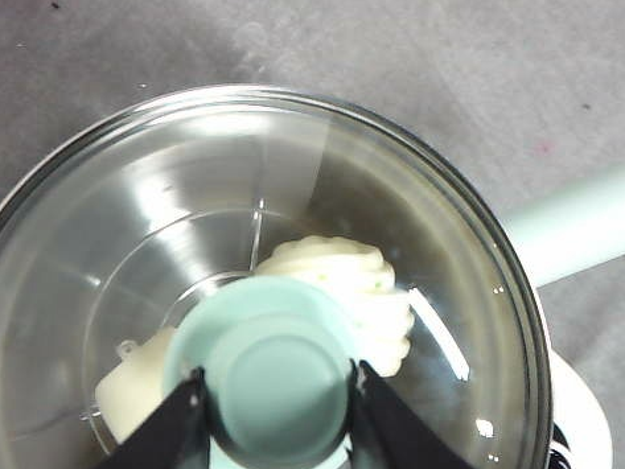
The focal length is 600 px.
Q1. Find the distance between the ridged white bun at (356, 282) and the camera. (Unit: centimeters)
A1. Around 19.1 cm.

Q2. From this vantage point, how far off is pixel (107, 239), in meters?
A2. Around 0.173 m.

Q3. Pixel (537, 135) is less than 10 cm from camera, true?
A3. No.

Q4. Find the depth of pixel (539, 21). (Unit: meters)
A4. Around 0.357 m.

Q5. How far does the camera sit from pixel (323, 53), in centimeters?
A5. Around 32.7 cm.

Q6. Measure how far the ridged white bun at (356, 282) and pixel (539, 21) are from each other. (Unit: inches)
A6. Around 9.7 in.

